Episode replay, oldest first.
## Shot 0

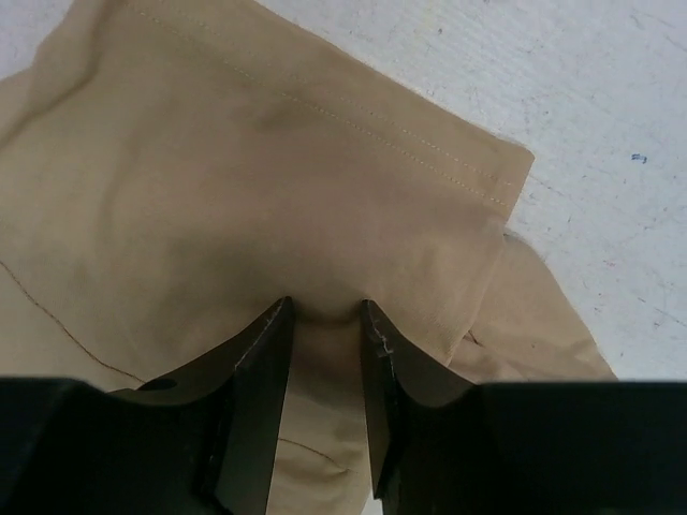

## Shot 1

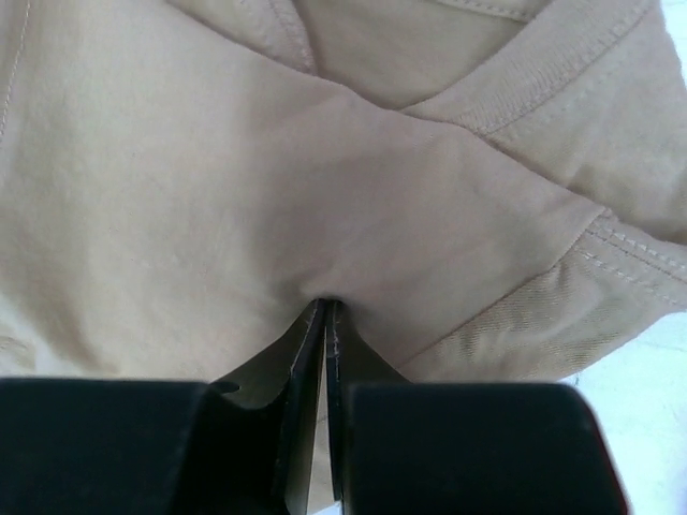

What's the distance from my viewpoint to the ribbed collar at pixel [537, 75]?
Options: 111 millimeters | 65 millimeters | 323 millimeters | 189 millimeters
111 millimeters
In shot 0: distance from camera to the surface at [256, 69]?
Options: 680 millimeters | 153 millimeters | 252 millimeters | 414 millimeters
153 millimeters
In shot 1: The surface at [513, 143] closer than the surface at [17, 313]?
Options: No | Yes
Yes
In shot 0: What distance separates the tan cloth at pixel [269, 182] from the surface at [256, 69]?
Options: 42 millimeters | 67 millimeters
42 millimeters
